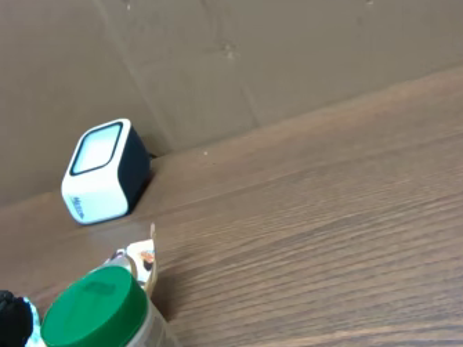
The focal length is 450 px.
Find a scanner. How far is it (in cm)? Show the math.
Pixel: (104, 167)
Edges: (62, 195), (146, 152)
Span in pixels = sqrt((146 - 62)**2 + (195 - 152)**2) = 94 px
True span ~ 12.6 cm
Depth = focal length * true span / span in pixels = 450 * 12.6 / 94 = 60.3 cm
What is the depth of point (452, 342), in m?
0.26
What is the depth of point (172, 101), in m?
0.66
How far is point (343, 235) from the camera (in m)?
0.38
